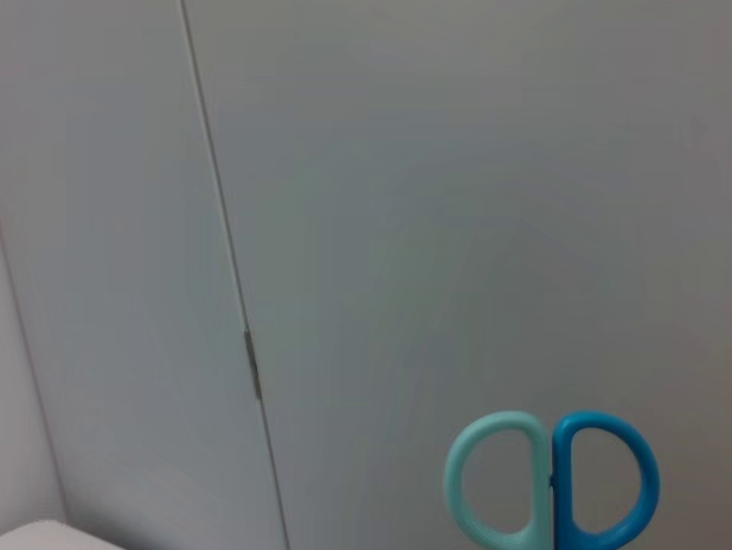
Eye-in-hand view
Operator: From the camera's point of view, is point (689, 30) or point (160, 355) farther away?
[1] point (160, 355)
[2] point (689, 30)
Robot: [1]
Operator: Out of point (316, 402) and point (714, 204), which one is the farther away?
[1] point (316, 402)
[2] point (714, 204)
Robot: [1]
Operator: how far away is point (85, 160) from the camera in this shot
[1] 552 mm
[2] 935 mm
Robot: [1]
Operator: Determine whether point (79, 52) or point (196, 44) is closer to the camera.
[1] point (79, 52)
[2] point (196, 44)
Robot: [2]
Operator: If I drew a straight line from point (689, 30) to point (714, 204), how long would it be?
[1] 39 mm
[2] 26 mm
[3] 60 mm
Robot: [3]
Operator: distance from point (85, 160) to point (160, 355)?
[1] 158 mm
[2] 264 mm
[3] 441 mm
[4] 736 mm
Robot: [1]
